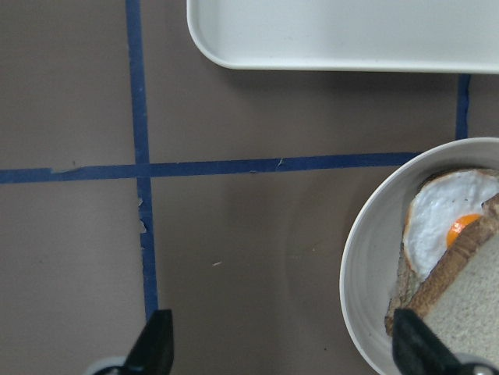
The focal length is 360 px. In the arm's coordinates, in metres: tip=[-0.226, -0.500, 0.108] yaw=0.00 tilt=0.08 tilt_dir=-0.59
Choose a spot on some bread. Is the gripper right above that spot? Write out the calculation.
Bread: at (456, 301)
Where the gripper would land: (257, 241)
Gap right in the image ≈ 0.133 m
Gap up in the image ≈ -0.032 m
Image right, in the arm's axes = (cos(yaw), sin(yaw)) = (cos(0.00), sin(0.00)) = (1.000, 0.000)
Image up, in the arm's axes = (-sin(yaw), cos(yaw)) = (0.000, 1.000)
Move = gap right × image right + gap up × image up = 0.133 × (1.000, 0.000) + (-0.032) × (0.000, 1.000) = (0.133, -0.032) m
New position = tip + move = (-0.226, -0.500) + (0.133, -0.032) = (-0.093, -0.532) m
Distance to move = √(0.133² + (-0.032)²) = 0.137 m
Lined up (within 0.02 m)? 0.137 ≥ 0.02, so no
